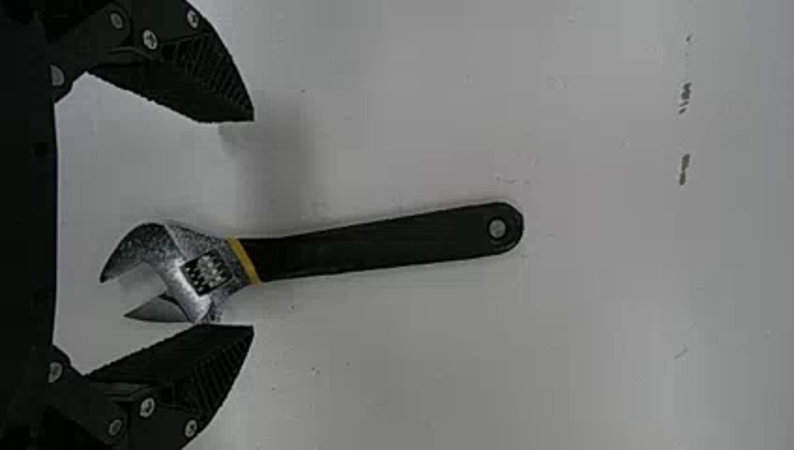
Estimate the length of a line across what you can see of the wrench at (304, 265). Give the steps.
Physical size ≈ 18.1 cm
Endpoints: (101, 277), (498, 254)
Size in the image = √((498 − 101)² + (277 − 254)²) = 398 px
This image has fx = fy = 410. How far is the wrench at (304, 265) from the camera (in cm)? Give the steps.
Distance = focal length × physical size / size in the image = 410 × 18.1 / 398 = 18.6 cm
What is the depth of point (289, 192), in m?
0.192
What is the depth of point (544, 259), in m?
0.206
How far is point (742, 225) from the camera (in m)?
0.215
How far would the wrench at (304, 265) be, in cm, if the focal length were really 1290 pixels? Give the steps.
Distance = focal length × physical size / size in the image = 1290 × 18.1 / 398 = 58.7 cm
